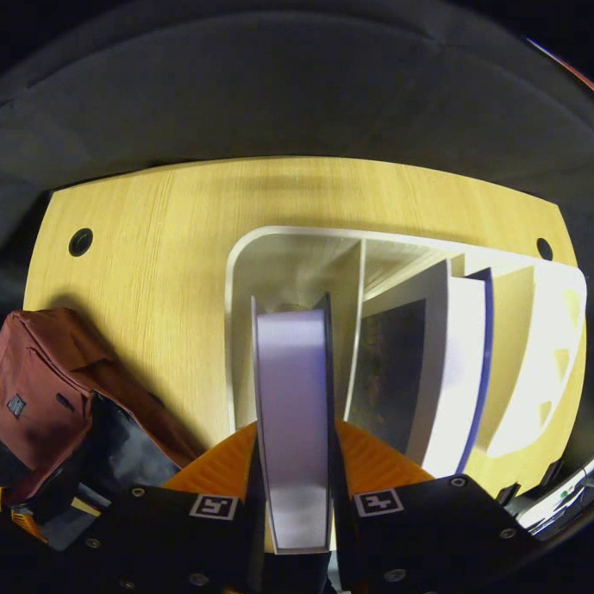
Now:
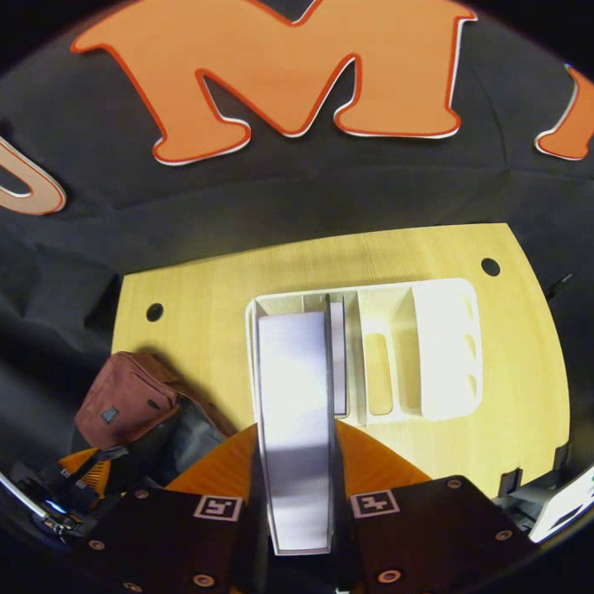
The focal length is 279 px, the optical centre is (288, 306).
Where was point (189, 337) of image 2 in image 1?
[125, 283]
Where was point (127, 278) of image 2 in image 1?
[55, 195]
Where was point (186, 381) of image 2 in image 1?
[116, 357]
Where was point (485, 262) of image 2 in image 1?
[540, 242]
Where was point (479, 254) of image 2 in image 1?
[535, 232]
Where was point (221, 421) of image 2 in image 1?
[165, 422]
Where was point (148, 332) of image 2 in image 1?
[69, 272]
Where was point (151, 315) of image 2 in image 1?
[76, 247]
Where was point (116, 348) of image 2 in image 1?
[28, 297]
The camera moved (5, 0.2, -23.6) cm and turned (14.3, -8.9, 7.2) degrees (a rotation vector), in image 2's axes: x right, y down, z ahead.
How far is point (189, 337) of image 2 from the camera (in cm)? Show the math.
In image 1: (125, 283)
Lens distortion: too large to triangulate
Estimated depth ≈ 61.1 cm
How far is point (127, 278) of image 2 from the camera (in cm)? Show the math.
In image 1: (55, 195)
Lens distortion: too large to triangulate
Estimated depth ≈ 71.9 cm
